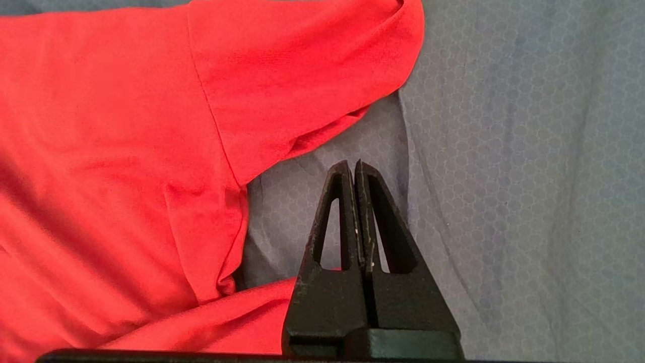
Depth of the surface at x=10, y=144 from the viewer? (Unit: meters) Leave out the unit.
0.214
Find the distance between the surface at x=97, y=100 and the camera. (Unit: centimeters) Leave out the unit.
20.8
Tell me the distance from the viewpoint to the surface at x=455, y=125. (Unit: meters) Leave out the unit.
0.214
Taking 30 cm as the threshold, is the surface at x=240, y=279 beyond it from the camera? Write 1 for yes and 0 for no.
0
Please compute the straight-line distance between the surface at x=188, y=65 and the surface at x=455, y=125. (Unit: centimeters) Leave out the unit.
17.6
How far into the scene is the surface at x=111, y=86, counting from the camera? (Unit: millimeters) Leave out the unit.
207
